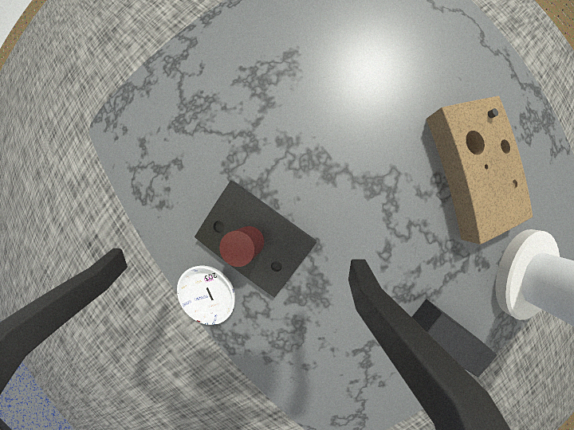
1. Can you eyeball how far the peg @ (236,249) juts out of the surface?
Around 33 millimeters
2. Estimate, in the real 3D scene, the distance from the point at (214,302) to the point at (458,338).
Around 207 millimeters
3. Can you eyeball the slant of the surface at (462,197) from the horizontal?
Around 90°
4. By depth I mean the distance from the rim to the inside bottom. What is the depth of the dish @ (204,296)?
Around 11 millimeters
